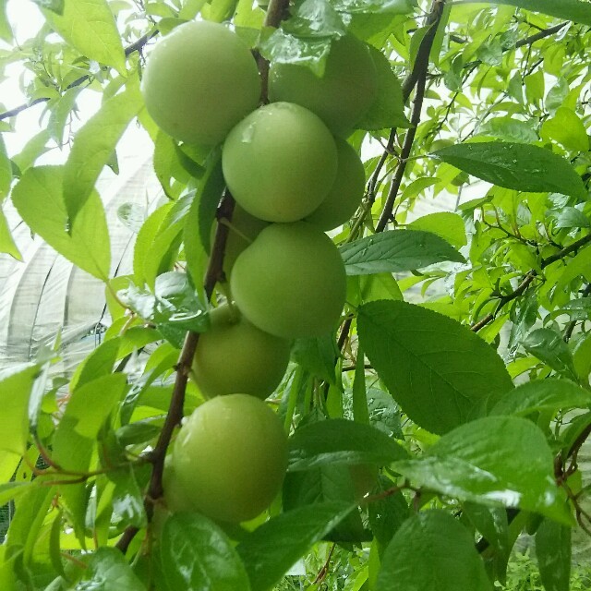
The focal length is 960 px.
(1) I need to know which of the yellow-green leaf near (97, 147) and pixel (452, 464) is farther from the camera.
Solution: yellow-green leaf near (97, 147)
(2) I'd like the distance from the camera to pixel (278, 75). Report lengths in millimetres. Just the number.
Solution: 360
(3) How far back from the lens is the round green fruit near (230, 458)? Report lengths in millimetres. Just the number.
Solution: 341
(4) Please determine how far apart the cluster of green plums near (264, 243) and the round green fruit near (230, 458) are. Report lengths in millimetres. Just the number.
Solution: 79
